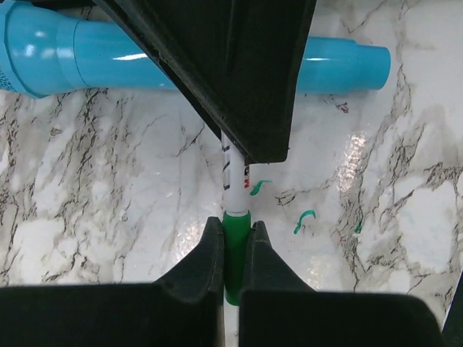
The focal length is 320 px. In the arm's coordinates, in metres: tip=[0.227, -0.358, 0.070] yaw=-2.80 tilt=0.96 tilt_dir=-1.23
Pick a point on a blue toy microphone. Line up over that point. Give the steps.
Blue toy microphone: at (46, 53)
Where the gripper would land: (243, 224)
Gap right in the image ≈ -0.100 m
Gap up in the image ≈ 0.088 m
Image right, in the arm's axes = (cos(yaw), sin(yaw)) = (cos(-2.80), sin(-2.80)) = (-0.942, -0.335)
Image up, in the arm's axes = (-sin(yaw), cos(yaw)) = (0.335, -0.942)
Move = gap right × image right + gap up × image up = -0.100 × (-0.942, -0.335) + 0.088 × (0.335, -0.942) = (0.124, -0.049) m
Target = tip + move = (0.227, -0.358) + (0.124, -0.049) = (0.351, -0.407) m
Distance to move = √(0.124² + (-0.049)²) = 0.133 m
Lined up already (within 0.02 m)? 0.133 ≥ 0.02, so no
